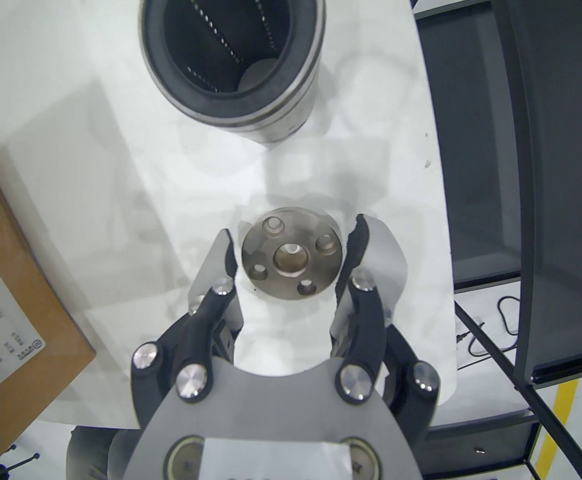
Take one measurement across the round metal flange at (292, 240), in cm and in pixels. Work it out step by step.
Physical size ~ 5.1 cm
Endpoints: (292, 207), (292, 299)
Apparent size = 299 - 207 = 92 px
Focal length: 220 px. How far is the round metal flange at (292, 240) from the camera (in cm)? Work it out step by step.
Distance from the camera = focal length * physical size / apparent size = 220 * 5.1 / 92 = 12.2 cm
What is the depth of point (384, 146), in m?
0.118
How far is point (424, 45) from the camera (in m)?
0.544
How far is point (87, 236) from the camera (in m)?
0.161
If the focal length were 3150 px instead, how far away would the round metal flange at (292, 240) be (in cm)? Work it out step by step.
Distance from the camera = focal length * physical size / apparent size = 3150 * 5.1 / 92 = 174.6 cm
